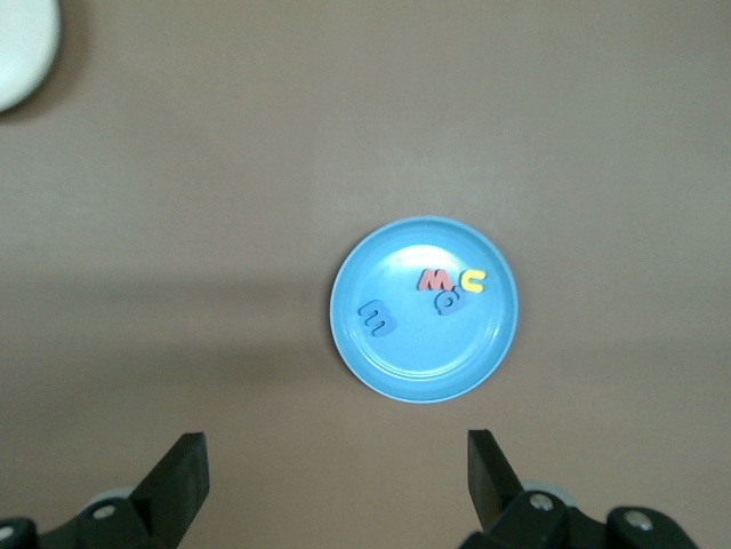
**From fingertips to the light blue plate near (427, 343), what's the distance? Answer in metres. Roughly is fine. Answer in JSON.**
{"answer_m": 0.33}

